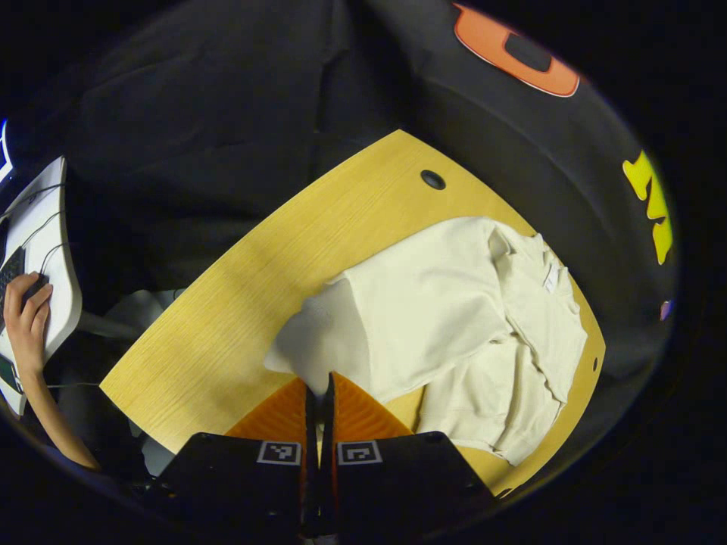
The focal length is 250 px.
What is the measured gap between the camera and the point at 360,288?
0.274 m

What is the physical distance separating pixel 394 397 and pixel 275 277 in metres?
0.203

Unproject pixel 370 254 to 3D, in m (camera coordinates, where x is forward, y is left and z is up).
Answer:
(0.306, -0.010, 0.026)

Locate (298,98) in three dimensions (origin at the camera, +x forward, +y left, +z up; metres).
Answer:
(0.444, 0.136, 0.507)

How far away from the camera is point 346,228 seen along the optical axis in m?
0.311

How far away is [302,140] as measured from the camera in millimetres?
594

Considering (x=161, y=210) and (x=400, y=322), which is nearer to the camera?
(x=400, y=322)

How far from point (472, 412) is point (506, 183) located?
514 mm

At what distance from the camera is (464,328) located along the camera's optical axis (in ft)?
0.860

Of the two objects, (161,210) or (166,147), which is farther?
(161,210)

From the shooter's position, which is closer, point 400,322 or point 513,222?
point 400,322

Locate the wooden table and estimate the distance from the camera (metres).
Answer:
(219, 319), 0.216 metres

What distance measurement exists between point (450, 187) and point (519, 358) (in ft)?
1.215

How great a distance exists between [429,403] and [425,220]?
0.953 ft

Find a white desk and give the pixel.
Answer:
(57, 265)

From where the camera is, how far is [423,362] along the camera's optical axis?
0.828ft

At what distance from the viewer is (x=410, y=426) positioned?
0.225 m

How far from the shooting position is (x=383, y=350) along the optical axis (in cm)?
25.2

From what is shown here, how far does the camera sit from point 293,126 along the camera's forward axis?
20.94 inches

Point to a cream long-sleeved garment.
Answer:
(438,303)
